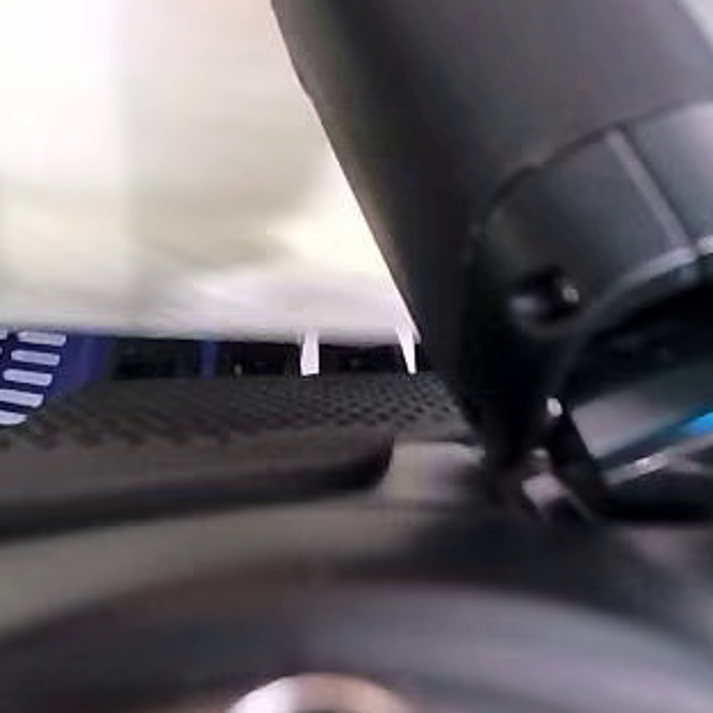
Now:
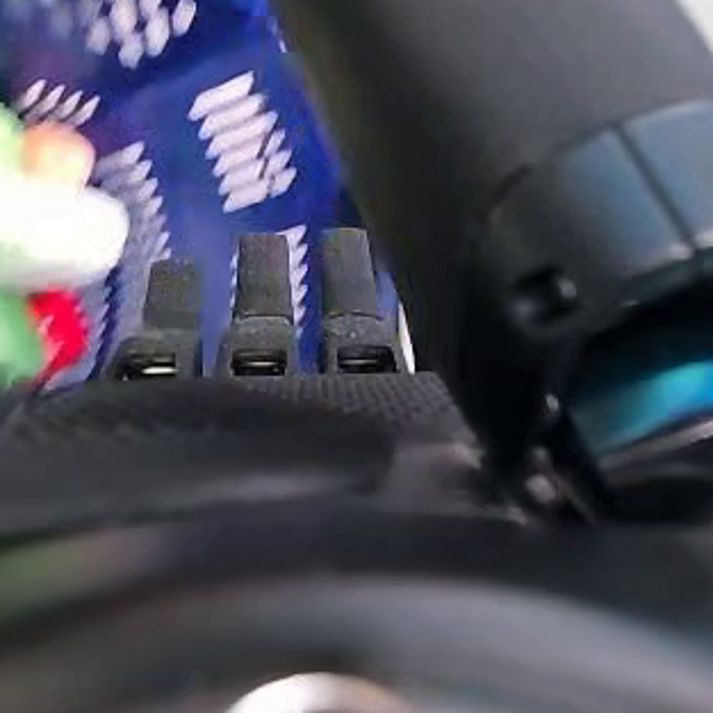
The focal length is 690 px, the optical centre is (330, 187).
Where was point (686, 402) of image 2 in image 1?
moved
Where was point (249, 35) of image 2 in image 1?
hidden
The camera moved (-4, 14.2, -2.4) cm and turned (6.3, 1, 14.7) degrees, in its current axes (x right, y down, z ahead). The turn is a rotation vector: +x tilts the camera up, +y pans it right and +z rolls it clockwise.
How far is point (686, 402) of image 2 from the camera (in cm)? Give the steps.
Same point in image 1: it moved, so can't triangulate
Estimated depth: about 6.0 cm
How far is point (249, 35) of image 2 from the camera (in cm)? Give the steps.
Same point in image 1: hidden, so can't triangulate
Estimated depth: about 48.0 cm
